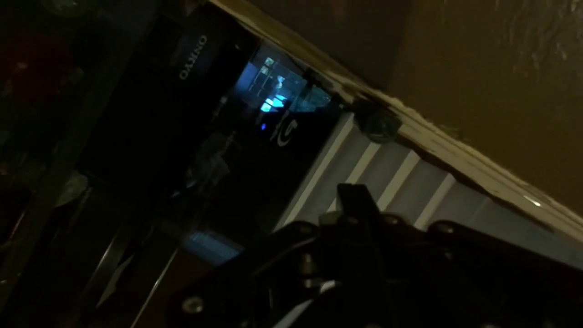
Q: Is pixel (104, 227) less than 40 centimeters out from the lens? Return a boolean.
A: true
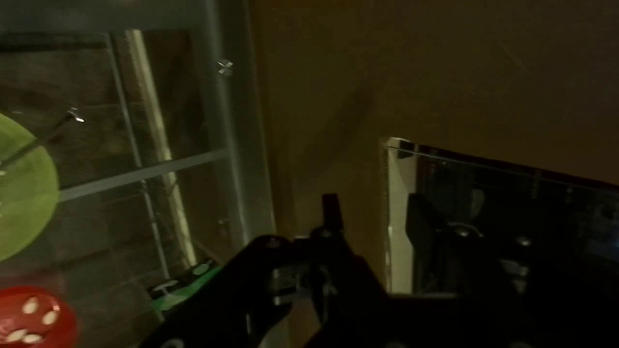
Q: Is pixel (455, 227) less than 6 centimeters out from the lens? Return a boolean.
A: false
